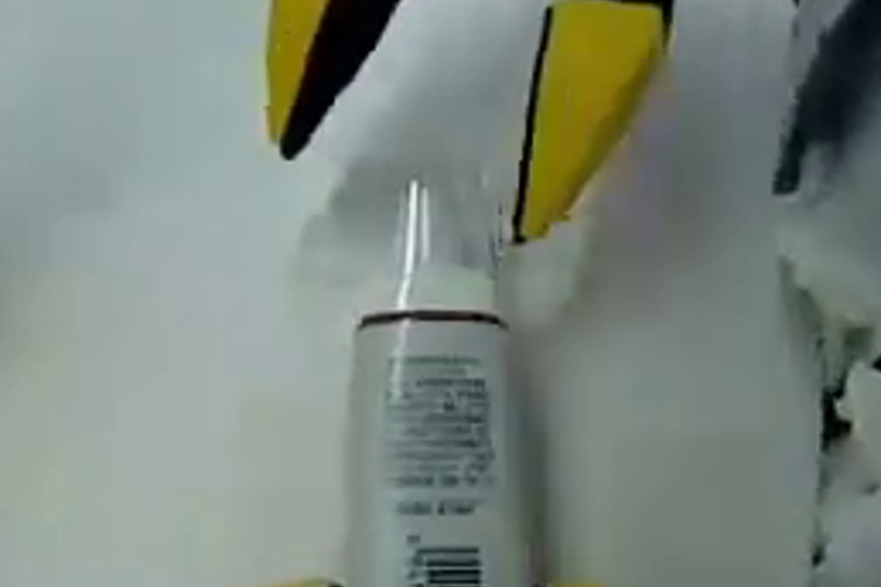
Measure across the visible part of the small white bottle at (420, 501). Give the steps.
Actual size ~ 3.0 cm
Opposite edges: (346, 501), (534, 501)
Size in pixels = 534 - 346 = 188 px
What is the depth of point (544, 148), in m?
0.132
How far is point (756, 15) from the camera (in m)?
0.245
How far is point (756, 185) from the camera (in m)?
0.189
